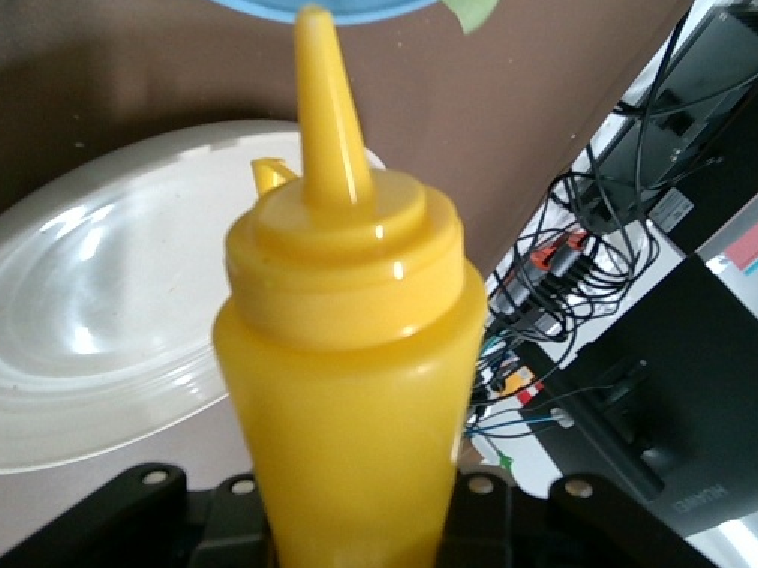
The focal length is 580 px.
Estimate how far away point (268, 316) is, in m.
0.078
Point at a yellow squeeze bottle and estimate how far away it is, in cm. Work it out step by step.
Position in the image: (348, 333)
Opposite edges: (230, 287), (483, 322)
Apparent span = sqrt((483 - 230)**2 + (322 - 287)**2) = 255 px
Real span ~ 3.7 cm
Depth = focal length * real span / apparent span = 580 * 3.7 / 255 = 8.4 cm
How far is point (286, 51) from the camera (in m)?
0.204
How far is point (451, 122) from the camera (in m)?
0.324
